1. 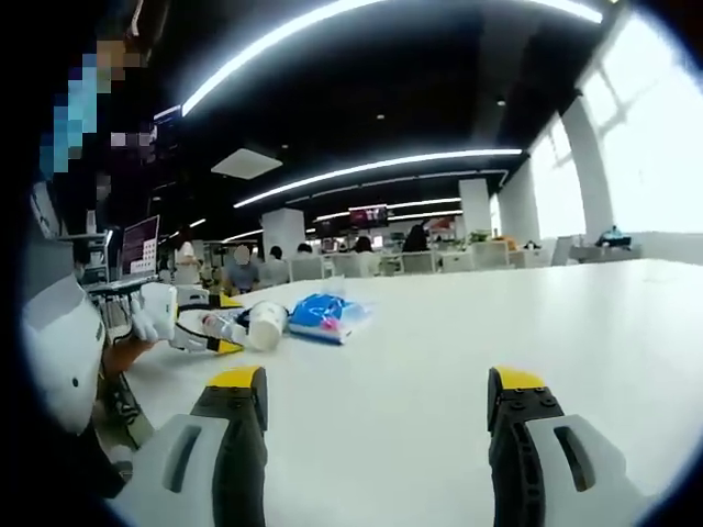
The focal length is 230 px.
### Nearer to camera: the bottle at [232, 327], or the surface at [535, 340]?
The surface at [535, 340], I think.

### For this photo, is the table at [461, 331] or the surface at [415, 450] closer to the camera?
The surface at [415, 450].

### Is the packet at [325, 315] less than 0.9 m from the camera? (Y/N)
Y

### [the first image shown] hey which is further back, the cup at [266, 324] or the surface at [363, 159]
The surface at [363, 159] is the more distant one.

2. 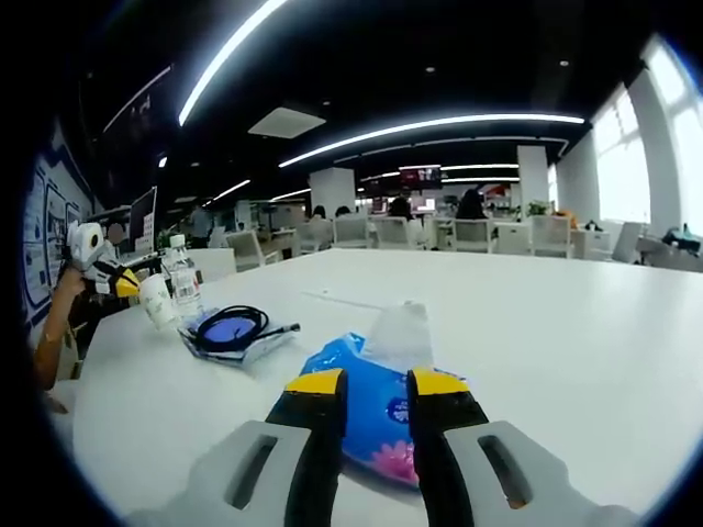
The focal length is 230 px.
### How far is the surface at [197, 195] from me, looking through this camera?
The surface at [197, 195] sits about 4.568 m away.

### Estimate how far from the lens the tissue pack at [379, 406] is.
It's about 0.126 m away.

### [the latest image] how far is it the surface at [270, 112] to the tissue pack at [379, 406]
It comes to 3.945 m.

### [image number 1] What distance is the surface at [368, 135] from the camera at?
I'd estimate 3.512 m.

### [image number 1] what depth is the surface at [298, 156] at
3.874 m, roughly.

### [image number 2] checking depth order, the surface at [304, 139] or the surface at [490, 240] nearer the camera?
The surface at [490, 240] is closer.

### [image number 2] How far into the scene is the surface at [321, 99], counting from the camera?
Looks like 2.865 m.

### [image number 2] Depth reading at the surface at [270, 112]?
The surface at [270, 112] sits about 2.766 m away.

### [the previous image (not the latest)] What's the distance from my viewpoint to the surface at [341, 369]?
Approximately 0.286 m.

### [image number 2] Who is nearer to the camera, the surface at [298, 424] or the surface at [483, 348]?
The surface at [298, 424], I think.

